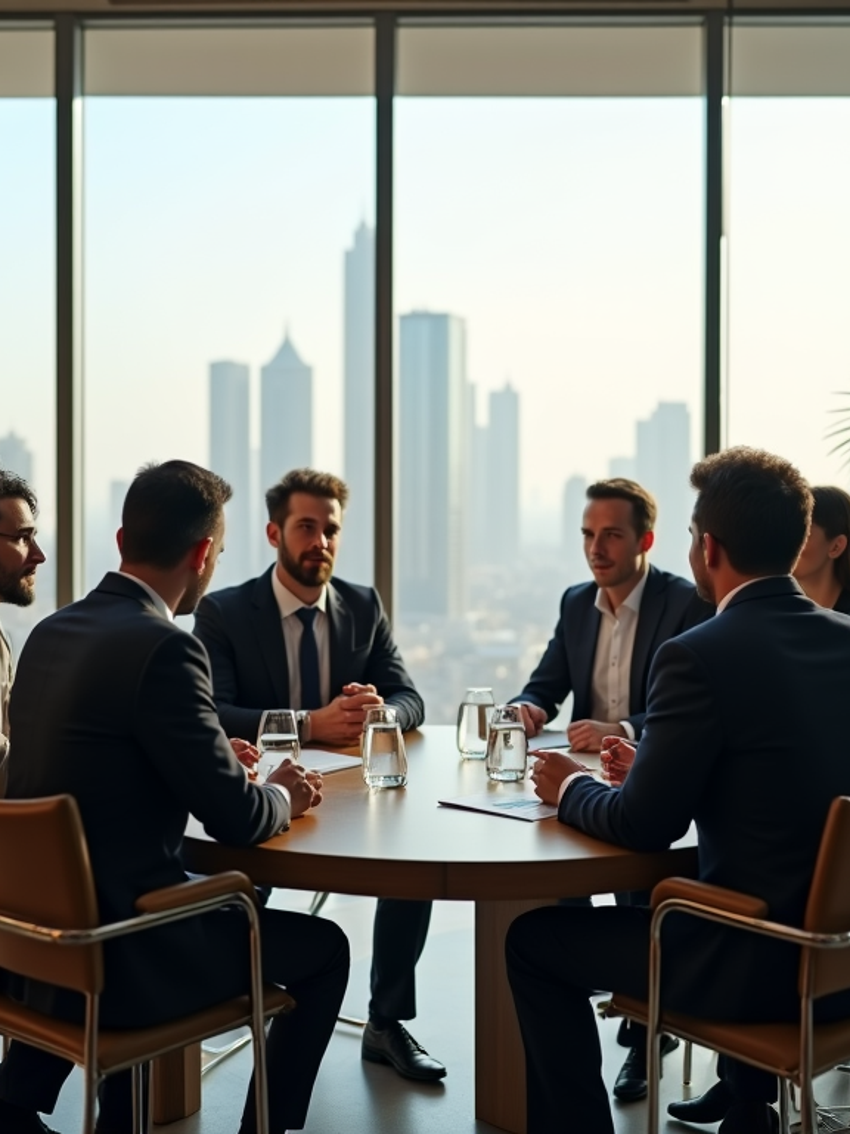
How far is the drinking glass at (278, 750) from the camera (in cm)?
326.2
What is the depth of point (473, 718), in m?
3.471
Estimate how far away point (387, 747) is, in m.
3.180
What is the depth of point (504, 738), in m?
3.230
